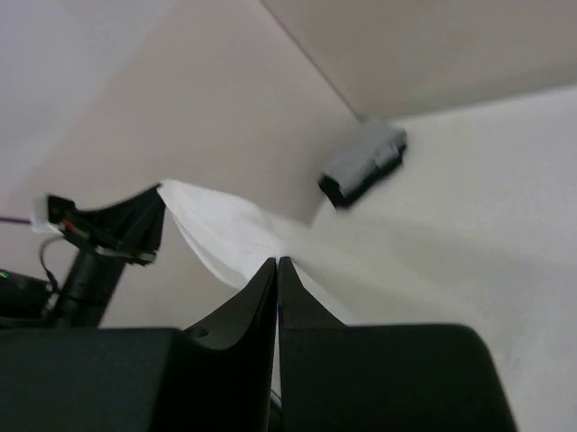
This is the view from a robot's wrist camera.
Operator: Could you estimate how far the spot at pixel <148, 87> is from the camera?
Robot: 73.8 cm
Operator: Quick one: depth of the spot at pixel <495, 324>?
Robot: 45.6 cm
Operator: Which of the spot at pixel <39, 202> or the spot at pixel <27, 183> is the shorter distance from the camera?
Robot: the spot at pixel <39, 202>
